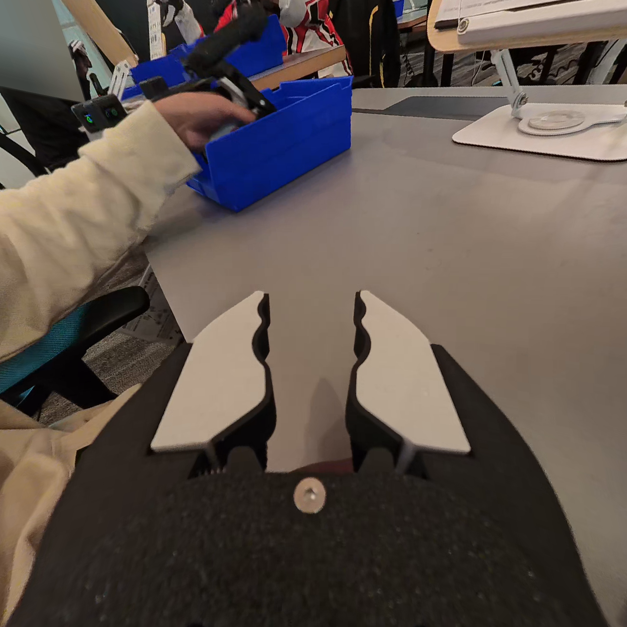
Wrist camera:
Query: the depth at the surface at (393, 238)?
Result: Relative to the camera, the surface at (393, 238) sits at a depth of 0.295 m.
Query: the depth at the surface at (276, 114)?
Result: Relative to the camera, the surface at (276, 114) sits at a depth of 0.376 m.
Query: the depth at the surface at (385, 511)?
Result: Relative to the camera, the surface at (385, 511) sits at a depth of 0.047 m.
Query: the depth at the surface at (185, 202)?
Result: Relative to the camera, the surface at (185, 202) sits at a depth of 0.502 m.
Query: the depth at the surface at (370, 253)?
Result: Relative to the camera, the surface at (370, 253) sits at a depth of 0.287 m.
